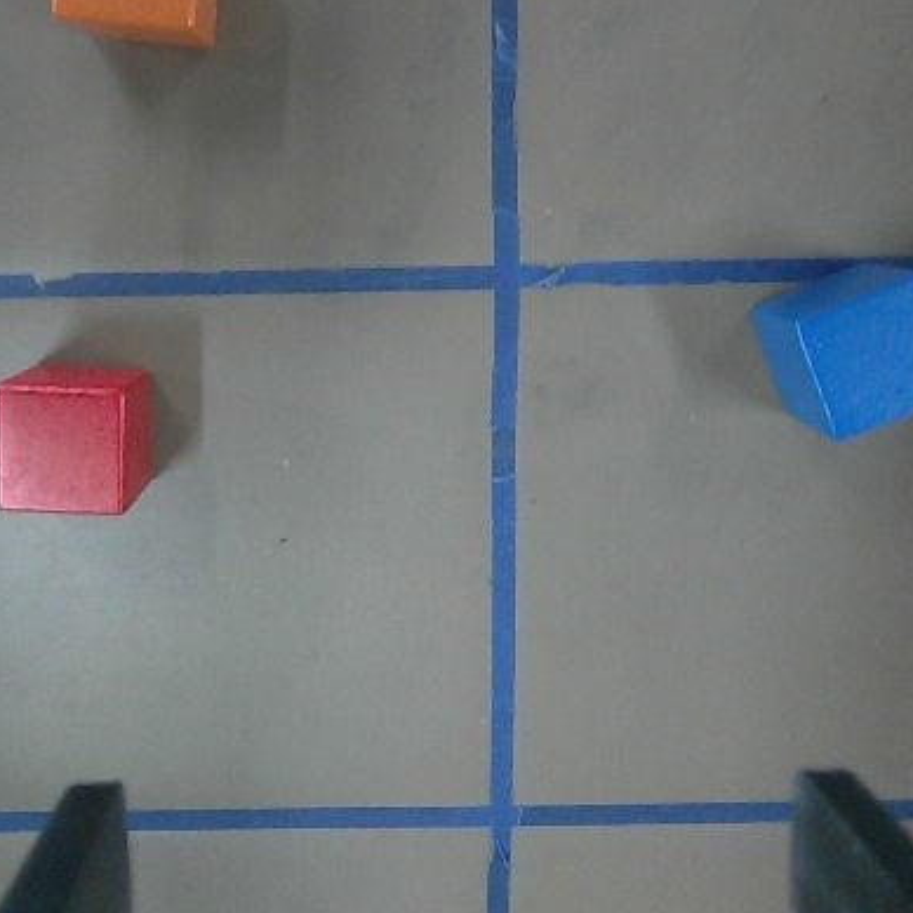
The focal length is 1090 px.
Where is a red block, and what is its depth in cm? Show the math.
Position in the image: (71, 424)
Endpoints: (74, 368), (74, 511)
Apparent span = 511 - 368 = 143 px
Real span ~ 5.5 cm
Distance from the camera = focal length * real span / apparent span = 1090 * 5.5 / 143 = 41.9 cm
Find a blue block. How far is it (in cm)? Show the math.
Position in the image: (855, 342)
Endpoints: (830, 278), (886, 423)
Apparent span = sqrt((886 - 830)**2 + (423 - 278)**2) = 155 px
Real span ~ 6.0 cm
Distance from the camera = focal length * real span / apparent span = 1090 * 6.0 / 155 = 42.2 cm
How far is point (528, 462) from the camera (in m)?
0.452
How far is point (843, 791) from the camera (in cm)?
13.6
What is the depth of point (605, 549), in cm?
45.9
